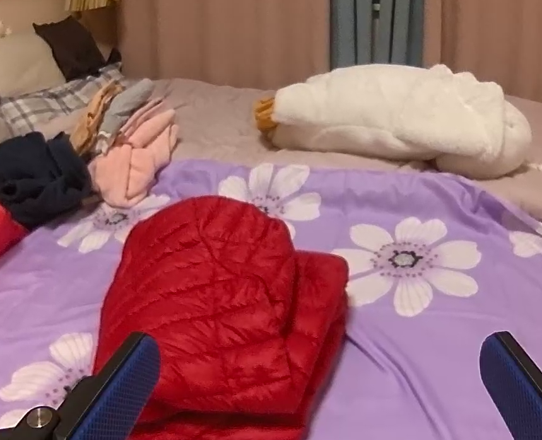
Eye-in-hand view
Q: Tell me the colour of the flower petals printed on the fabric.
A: The flower petals are white.
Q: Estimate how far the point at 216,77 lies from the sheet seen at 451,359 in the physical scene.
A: 150.2 cm
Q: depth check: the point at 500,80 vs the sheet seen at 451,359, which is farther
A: the point at 500,80
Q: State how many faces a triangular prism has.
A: Five faces
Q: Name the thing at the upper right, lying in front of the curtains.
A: A fluffy white bundle
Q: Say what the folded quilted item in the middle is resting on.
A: The folded quilted item is resting on a flowered sheet.
